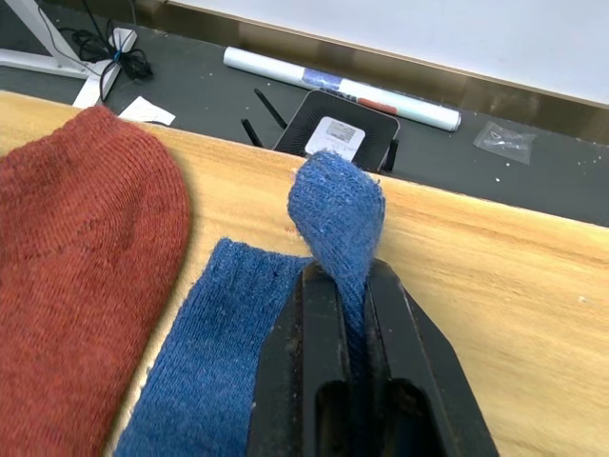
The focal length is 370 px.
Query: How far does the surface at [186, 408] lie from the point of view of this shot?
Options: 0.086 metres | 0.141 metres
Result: 0.086 metres
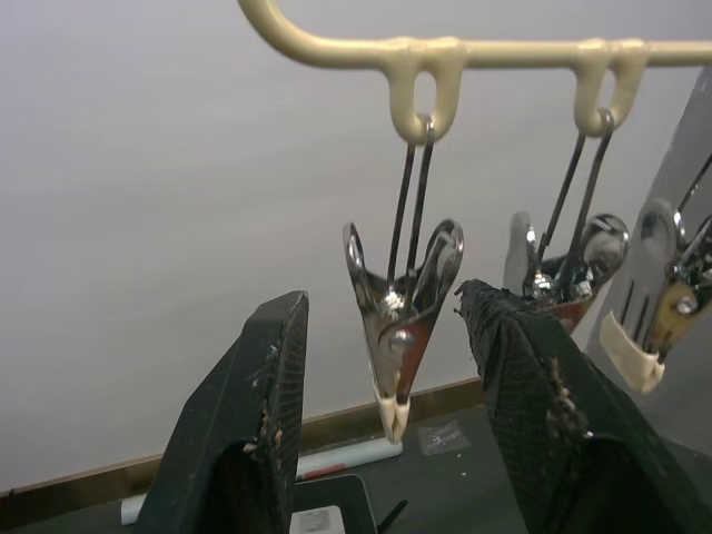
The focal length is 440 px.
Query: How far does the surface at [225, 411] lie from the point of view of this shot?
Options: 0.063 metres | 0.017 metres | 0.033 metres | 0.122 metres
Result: 0.063 metres
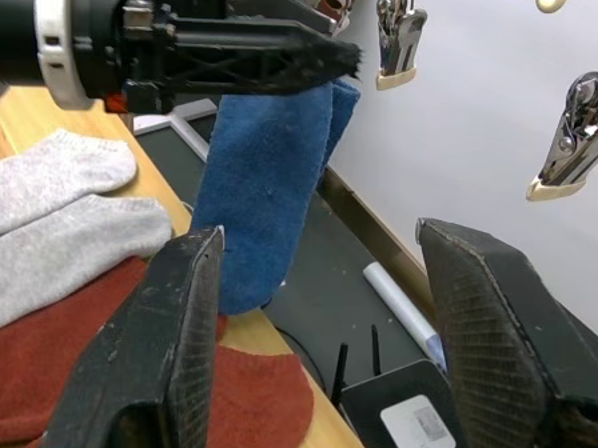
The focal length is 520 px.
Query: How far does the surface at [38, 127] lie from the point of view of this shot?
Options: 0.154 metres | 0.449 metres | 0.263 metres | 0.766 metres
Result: 0.449 metres
